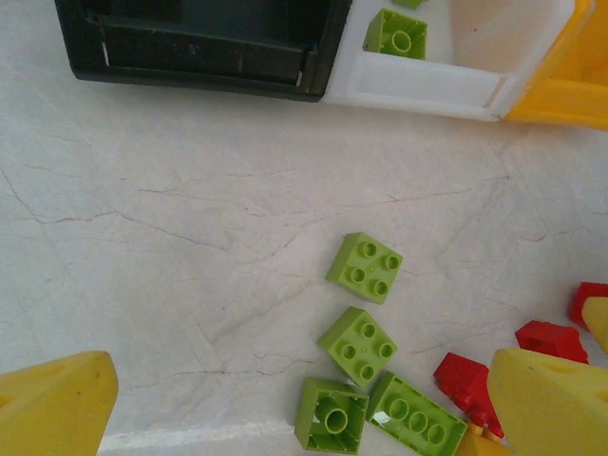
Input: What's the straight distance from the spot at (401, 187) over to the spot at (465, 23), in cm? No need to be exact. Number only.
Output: 12
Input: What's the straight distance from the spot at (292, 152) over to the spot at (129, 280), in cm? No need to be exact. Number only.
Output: 12
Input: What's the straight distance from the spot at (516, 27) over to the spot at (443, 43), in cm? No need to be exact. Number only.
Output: 6
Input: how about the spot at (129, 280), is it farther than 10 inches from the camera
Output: no
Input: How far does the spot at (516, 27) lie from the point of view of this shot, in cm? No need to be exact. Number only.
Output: 21
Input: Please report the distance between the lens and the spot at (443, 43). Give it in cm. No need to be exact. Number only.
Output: 26
